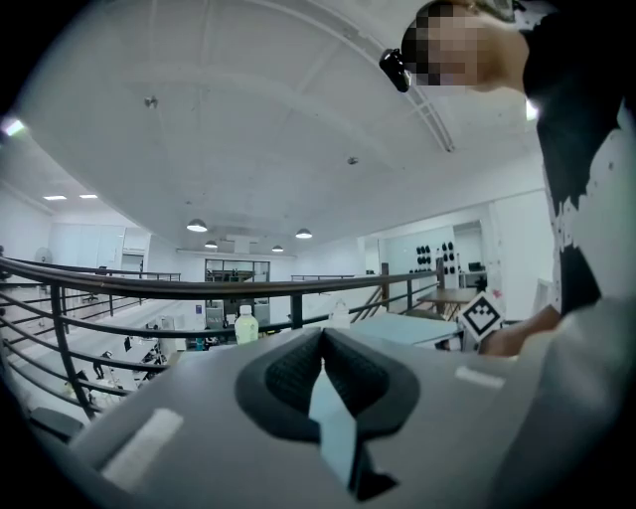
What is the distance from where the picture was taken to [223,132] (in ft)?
6.904

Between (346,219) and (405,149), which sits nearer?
(405,149)

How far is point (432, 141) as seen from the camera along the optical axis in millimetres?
2323

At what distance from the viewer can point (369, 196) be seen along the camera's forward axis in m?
4.095

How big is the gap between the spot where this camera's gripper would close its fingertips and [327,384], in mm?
396

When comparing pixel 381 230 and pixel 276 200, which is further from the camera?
pixel 276 200

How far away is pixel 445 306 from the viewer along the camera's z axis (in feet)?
8.370

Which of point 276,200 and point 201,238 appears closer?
point 276,200

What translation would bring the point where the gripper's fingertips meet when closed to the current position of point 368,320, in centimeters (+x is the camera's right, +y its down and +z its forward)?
(29.5, 39.0, 81.7)

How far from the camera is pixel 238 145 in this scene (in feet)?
8.275

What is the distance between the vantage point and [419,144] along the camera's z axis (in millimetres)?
2496

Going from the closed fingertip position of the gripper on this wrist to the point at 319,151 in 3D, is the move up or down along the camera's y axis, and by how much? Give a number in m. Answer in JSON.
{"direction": "up", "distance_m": 2.336}

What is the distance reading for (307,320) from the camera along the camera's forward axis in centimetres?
85.4

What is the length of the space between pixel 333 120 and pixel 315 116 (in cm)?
33.2

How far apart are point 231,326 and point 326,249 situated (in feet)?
21.342

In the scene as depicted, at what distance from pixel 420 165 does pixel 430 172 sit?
0.328 m

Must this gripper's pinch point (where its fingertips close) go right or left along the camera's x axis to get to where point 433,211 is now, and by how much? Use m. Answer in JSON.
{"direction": "right", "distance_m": 2.419}

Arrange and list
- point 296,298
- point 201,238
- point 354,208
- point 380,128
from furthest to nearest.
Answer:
1. point 201,238
2. point 354,208
3. point 380,128
4. point 296,298

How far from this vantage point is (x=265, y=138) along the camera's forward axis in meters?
2.499

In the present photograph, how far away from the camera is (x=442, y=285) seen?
260.4 centimetres

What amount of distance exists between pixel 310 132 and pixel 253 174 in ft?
6.283

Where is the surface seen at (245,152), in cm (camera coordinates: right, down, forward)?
(-170.6, -226.1, 275.6)

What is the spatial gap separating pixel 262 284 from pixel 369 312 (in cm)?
326.8

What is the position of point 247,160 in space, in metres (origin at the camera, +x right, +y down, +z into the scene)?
(-1.761, -2.209, 2.994)

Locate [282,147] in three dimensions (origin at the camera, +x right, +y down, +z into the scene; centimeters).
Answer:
(-86.3, -230.7, 279.7)

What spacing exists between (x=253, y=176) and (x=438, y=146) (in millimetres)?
4597

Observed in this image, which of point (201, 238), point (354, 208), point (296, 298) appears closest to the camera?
point (296, 298)
